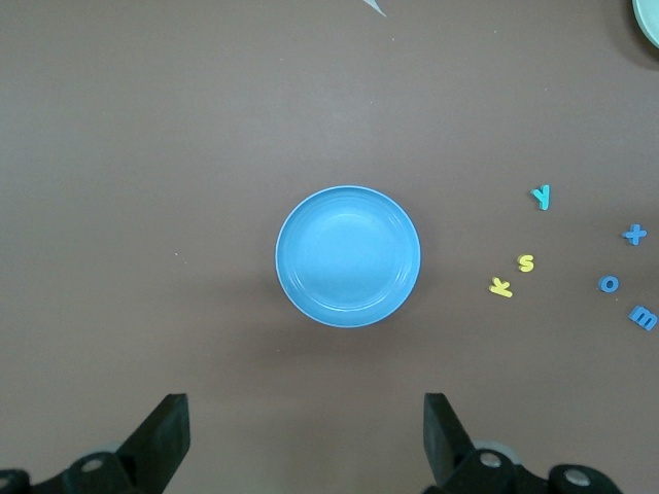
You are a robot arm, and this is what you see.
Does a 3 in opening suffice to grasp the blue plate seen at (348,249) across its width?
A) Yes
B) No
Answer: B)
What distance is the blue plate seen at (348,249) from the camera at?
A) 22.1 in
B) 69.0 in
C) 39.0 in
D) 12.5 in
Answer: A)
